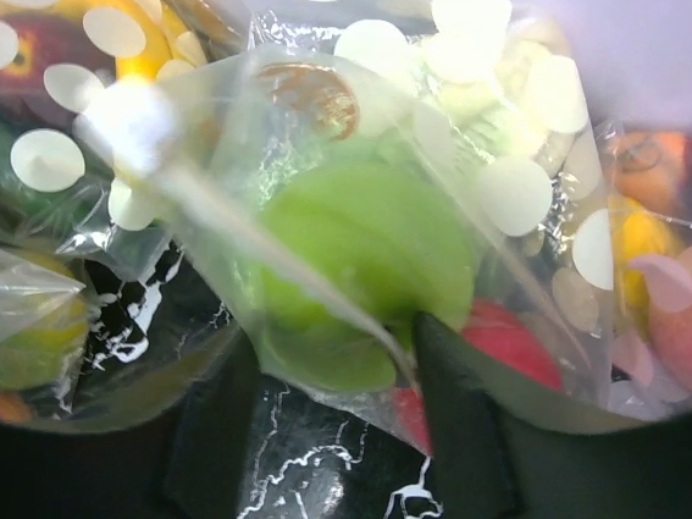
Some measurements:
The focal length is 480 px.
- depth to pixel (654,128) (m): 0.224
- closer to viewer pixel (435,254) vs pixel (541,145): pixel (435,254)
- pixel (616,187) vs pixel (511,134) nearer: pixel (511,134)
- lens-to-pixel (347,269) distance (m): 0.138
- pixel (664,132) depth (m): 0.218
